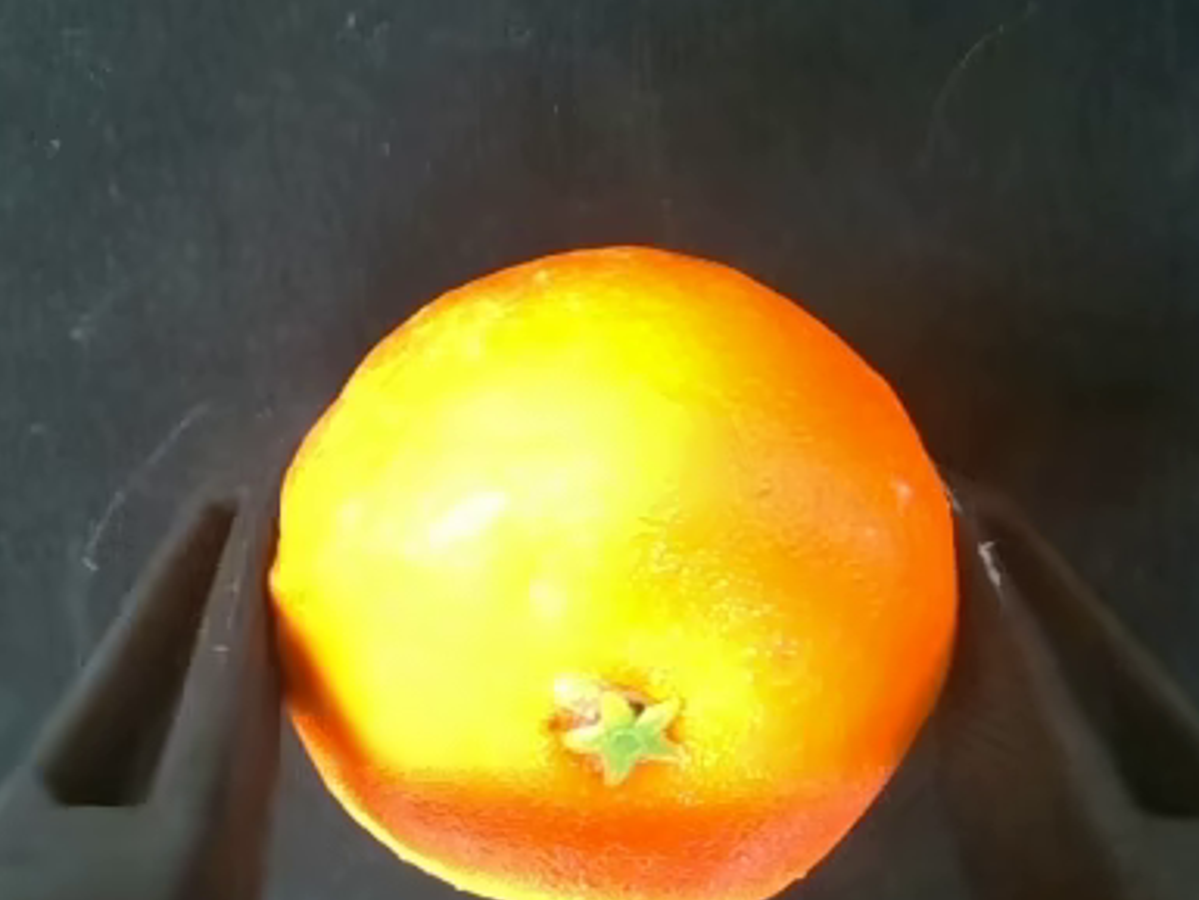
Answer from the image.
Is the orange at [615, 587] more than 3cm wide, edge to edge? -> yep
